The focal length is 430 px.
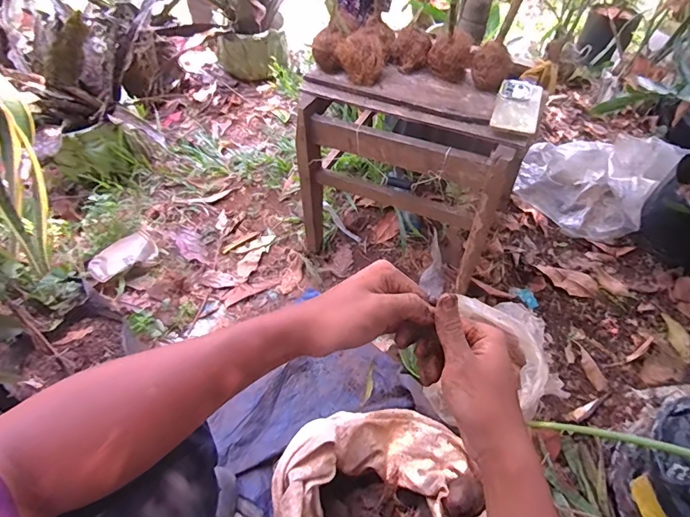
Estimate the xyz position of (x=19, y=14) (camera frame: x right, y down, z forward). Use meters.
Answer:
(-1.298, -0.975, 1.738)

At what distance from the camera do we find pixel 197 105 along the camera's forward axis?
168.3 centimetres

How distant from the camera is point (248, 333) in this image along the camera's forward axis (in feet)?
1.159

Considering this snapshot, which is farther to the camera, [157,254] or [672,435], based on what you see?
[157,254]

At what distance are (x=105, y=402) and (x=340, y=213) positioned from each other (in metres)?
0.956

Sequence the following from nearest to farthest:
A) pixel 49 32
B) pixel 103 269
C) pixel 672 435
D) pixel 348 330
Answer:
pixel 348 330 → pixel 672 435 → pixel 103 269 → pixel 49 32

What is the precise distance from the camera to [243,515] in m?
0.762

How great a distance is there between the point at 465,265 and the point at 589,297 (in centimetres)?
36.5

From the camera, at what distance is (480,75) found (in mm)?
791

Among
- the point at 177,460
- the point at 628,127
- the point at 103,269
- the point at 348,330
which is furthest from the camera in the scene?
the point at 628,127

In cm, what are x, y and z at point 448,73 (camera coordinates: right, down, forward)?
(20.4, -36.4, 82.3)

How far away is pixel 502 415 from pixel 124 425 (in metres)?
0.280

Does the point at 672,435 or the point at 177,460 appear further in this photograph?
the point at 672,435

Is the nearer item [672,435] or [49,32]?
[672,435]

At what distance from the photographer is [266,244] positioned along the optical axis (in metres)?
1.223

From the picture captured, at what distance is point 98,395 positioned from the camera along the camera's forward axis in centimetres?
31.8

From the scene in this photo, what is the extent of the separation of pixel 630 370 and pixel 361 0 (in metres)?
1.001

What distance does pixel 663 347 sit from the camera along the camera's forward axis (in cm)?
96.7

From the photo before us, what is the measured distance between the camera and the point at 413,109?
2.600 feet

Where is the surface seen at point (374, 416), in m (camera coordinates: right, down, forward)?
(0.054, 0.280, 0.766)

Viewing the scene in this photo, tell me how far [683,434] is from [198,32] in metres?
1.820

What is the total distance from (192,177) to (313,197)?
0.554 metres

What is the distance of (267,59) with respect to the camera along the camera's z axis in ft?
5.816
